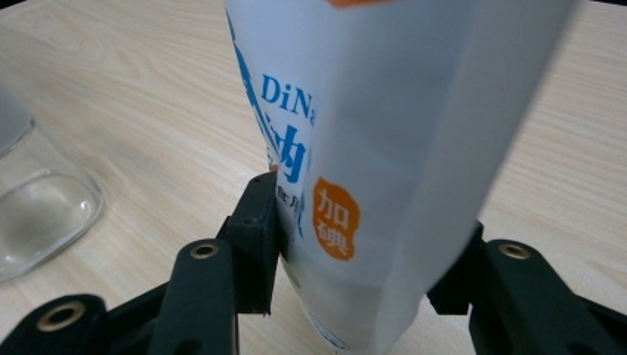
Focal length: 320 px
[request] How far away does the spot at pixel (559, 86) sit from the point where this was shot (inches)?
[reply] Close to 10.1 inches.
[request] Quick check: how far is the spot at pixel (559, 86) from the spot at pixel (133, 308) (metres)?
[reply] Around 0.319 metres.
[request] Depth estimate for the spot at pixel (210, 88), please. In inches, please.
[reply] Roughly 10.9 inches.
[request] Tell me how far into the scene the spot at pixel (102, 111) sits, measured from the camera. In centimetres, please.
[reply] 26.3 centimetres.
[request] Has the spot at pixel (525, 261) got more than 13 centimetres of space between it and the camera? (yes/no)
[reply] No
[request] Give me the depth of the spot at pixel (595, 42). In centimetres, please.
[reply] Roughly 29.5 centimetres from the viewpoint.
